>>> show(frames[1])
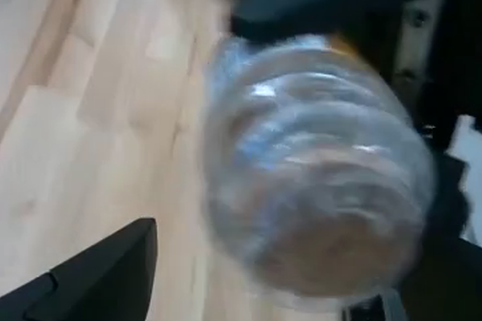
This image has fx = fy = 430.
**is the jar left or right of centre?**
Right

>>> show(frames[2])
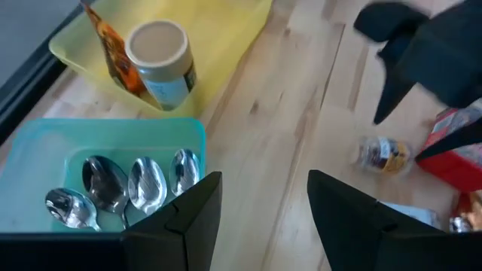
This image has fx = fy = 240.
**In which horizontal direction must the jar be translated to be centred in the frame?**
Right

